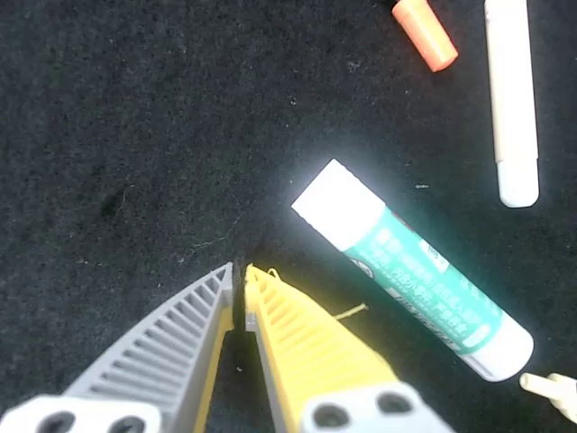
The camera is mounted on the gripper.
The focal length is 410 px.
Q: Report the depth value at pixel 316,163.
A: 138 mm
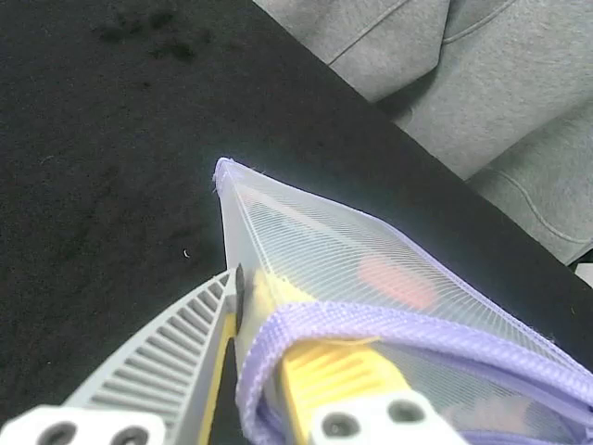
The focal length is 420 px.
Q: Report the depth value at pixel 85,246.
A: 295 mm
